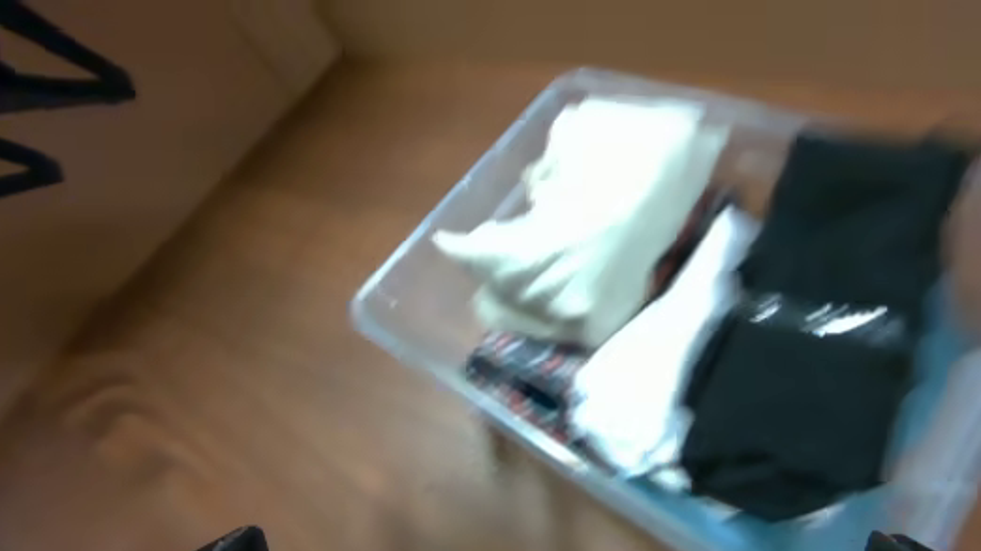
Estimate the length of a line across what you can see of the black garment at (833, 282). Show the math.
Real size ≈ 22.1 cm
Endpoints: (756, 513), (880, 142)
Size in pixels = √((880 - 756)² + (513 - 142)²) = 391 px
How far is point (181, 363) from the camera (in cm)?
68.2
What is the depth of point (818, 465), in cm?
30.4
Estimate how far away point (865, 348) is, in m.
0.303
